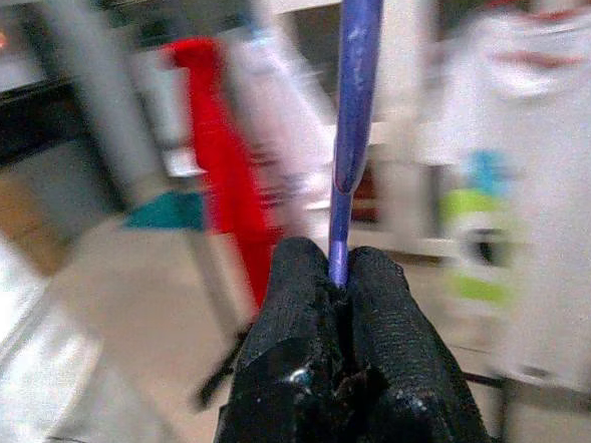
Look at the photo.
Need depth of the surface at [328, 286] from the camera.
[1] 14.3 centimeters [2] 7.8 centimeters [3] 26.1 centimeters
[2]
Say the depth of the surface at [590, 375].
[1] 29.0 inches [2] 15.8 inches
[1]
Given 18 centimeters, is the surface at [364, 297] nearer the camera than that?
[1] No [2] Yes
[2]
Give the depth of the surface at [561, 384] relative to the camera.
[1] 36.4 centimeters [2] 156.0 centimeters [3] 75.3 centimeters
[3]
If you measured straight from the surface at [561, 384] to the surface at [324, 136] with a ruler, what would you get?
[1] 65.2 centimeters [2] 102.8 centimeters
[1]
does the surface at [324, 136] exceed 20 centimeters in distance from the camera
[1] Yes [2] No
[1]
